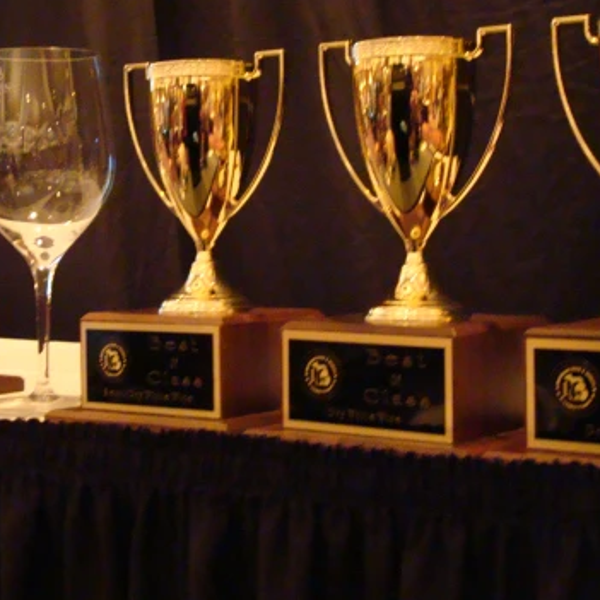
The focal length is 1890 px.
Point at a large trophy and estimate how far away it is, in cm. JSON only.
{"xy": [414, 323], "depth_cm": 115.2}
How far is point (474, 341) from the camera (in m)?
1.128
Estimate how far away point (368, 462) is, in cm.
108.0
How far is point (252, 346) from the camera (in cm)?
123.9
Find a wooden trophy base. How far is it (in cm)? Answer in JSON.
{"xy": [400, 383], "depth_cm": 112.7}
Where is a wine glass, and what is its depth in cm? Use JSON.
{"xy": [40, 173], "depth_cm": 132.9}
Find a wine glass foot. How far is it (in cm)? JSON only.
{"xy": [24, 405], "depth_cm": 132.2}
